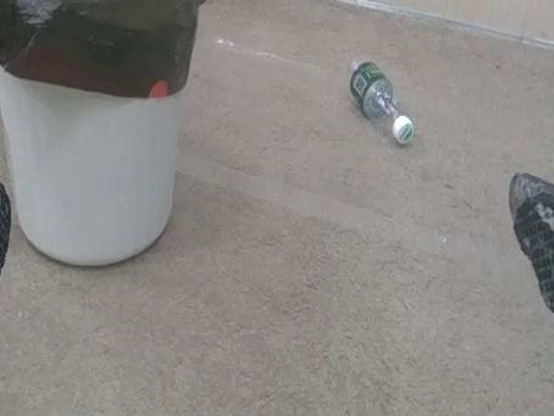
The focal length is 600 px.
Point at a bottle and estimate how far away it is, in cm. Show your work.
Position in the image: (374, 96)
Endpoints: (351, 65), (409, 142)
Apparent size = √((409 - 351)² + (142 - 65)²) = 96 px
Real size ≈ 15.7 cm
Depth = focal length × real size / apparent size = 600 × 15.7 / 96 = 98.1 cm
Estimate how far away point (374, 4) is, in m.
1.518
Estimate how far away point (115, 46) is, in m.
0.579
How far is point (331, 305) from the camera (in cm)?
67.5
